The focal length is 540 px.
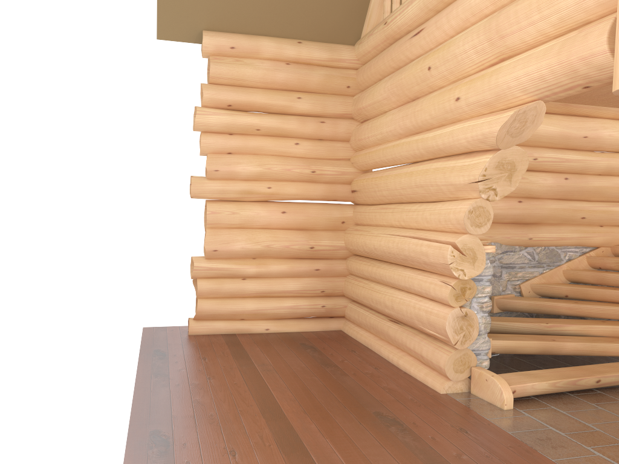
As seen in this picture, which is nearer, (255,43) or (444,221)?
(444,221)

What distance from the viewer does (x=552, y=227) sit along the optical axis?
7.18 meters

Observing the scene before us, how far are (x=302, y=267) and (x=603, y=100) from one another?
4.50 m

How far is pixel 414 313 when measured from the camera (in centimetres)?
600

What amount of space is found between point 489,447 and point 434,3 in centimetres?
456

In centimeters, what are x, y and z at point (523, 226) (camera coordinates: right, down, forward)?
(283, -8, 710)

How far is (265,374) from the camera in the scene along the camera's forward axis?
5.94m

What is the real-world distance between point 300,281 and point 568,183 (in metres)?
3.99

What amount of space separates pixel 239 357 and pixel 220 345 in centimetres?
67

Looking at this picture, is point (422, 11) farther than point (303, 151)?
No

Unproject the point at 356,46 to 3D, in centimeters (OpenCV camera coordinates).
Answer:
(71, -282, 814)

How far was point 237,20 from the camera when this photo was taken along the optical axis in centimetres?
765

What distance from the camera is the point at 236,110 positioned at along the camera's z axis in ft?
25.8

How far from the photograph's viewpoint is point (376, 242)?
6932 millimetres

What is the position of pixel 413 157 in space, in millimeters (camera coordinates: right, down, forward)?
(1242, -882, 6383)

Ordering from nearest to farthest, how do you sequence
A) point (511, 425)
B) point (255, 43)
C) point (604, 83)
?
point (604, 83)
point (511, 425)
point (255, 43)

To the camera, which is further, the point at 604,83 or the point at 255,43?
the point at 255,43

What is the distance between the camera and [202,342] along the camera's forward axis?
7333 millimetres

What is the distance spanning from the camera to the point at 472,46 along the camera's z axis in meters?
5.04

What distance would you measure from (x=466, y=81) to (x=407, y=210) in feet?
6.14

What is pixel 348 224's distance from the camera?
329 inches

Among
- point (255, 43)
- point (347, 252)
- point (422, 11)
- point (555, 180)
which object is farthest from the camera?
point (347, 252)

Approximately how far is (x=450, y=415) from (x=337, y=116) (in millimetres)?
4867
